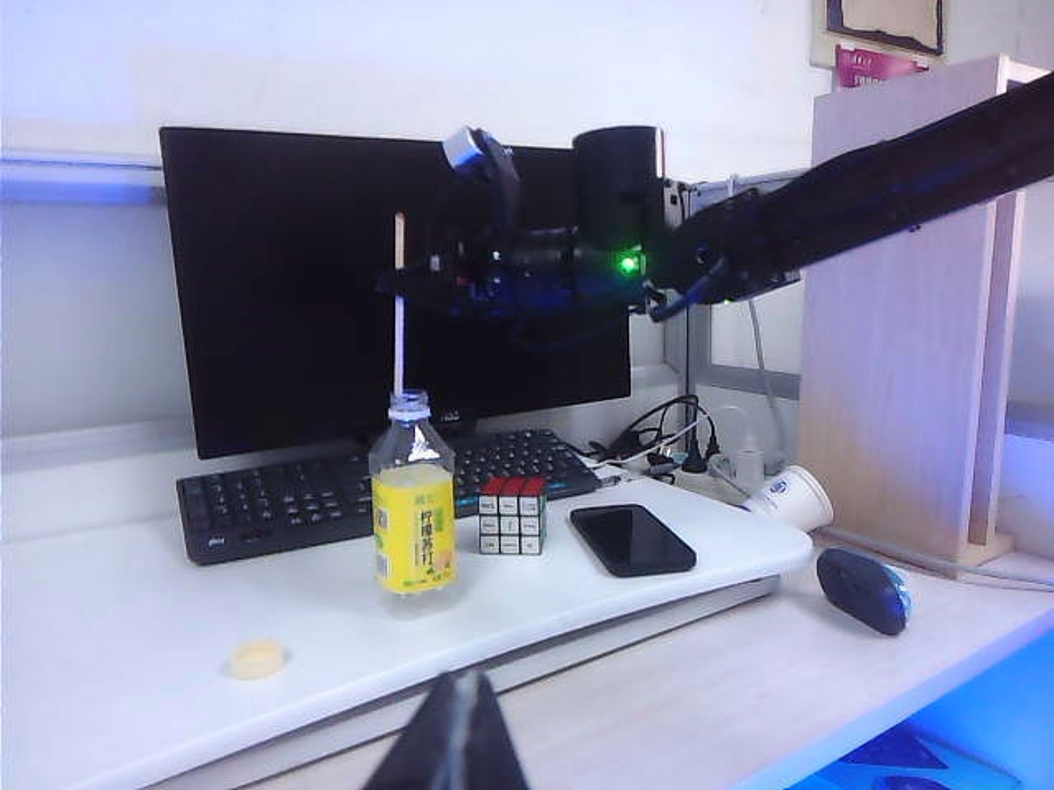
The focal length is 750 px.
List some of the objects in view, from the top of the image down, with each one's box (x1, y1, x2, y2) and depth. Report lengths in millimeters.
pink packet: [835, 44, 929, 87]; 1448 mm
black monitor: [160, 127, 629, 458]; 789 mm
plastic bottle: [369, 390, 456, 612]; 572 mm
white power adapter: [733, 426, 766, 492]; 1027 mm
black keyboard: [176, 430, 599, 565]; 784 mm
white paper cup: [743, 466, 833, 532]; 833 mm
rubik's cube: [479, 476, 545, 555]; 701 mm
black smartphone: [570, 505, 697, 578]; 713 mm
black computer mouse: [817, 548, 911, 635]; 672 mm

